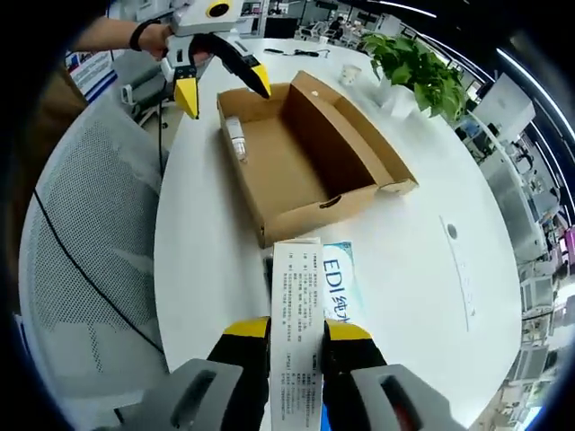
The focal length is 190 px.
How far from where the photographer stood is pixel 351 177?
26.4 centimetres

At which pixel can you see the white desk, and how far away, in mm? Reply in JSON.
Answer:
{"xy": [422, 269], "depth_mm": 290}

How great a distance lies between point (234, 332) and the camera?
7.9cm

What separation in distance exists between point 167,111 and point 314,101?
2.128 m

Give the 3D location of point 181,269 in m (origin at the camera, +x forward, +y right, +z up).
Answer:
(0.227, -0.160, -0.054)

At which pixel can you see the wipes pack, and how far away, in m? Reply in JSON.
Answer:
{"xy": [337, 287], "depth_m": 0.188}

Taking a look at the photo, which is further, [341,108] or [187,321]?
[341,108]

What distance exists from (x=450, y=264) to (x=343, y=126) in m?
0.384

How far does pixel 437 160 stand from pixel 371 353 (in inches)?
24.86

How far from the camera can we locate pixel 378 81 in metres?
0.662

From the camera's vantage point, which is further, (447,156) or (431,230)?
(447,156)

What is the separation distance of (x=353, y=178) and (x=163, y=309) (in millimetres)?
331

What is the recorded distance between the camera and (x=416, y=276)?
28.2 centimetres

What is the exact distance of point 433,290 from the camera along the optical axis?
0.277m

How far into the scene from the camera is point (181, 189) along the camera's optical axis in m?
0.274

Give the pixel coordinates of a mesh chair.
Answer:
(81,296)

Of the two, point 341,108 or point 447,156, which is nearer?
point 341,108

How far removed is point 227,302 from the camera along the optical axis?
22.3 cm

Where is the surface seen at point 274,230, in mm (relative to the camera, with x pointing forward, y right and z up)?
(207, -24, 1)

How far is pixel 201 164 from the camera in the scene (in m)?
0.298

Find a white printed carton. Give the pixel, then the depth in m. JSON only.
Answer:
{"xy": [296, 314], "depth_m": 0.090}
